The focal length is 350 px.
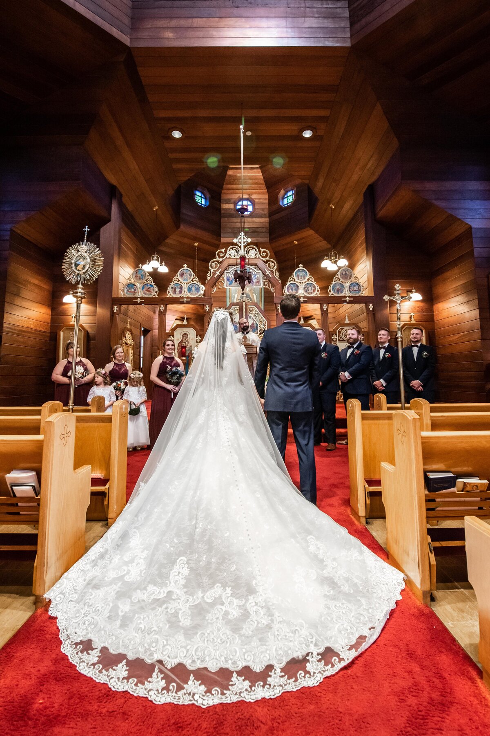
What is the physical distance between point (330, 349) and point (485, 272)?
11.3 ft

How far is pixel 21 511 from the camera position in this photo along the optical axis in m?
1.79

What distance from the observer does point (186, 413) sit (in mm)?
2393

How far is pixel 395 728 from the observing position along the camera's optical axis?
1.08 m

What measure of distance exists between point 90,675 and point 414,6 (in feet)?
24.7

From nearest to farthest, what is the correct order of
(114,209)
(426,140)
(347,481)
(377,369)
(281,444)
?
(281,444)
(347,481)
(377,369)
(426,140)
(114,209)

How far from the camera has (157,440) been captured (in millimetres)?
2537

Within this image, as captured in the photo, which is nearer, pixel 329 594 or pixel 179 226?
pixel 329 594

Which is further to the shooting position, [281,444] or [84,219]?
[84,219]

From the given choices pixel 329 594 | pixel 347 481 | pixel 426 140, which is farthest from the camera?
pixel 426 140

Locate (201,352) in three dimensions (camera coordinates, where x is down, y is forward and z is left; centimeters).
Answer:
(-12, 269, 33)

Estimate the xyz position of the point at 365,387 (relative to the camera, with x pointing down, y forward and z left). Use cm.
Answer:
(27, 484, -168)

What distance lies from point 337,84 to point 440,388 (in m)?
6.01

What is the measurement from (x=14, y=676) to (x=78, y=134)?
7650mm

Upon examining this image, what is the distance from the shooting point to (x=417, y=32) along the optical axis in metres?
5.10

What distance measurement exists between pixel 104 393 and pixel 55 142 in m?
4.96

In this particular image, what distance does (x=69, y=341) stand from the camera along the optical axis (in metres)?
7.53

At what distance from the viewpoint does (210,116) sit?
22.6 feet

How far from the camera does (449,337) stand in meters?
7.03

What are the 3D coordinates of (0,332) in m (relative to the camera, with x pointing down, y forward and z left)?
(-0.63, 6.14, 4.32)

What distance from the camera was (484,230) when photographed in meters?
6.21

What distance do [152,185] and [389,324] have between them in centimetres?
663

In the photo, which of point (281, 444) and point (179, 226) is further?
point (179, 226)
